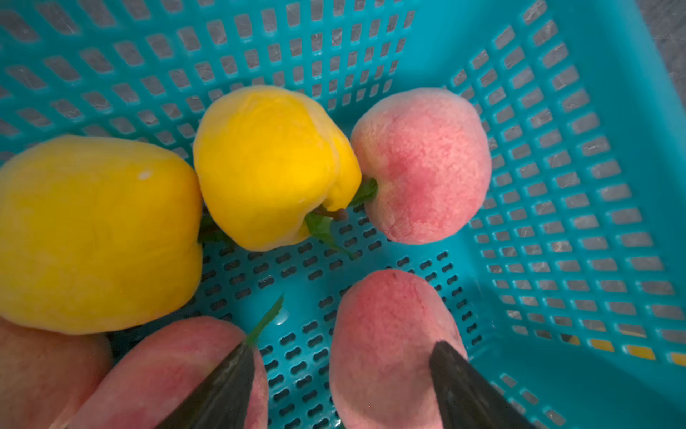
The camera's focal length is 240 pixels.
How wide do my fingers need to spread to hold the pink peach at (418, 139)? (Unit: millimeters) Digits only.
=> 55
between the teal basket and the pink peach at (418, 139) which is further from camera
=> teal basket
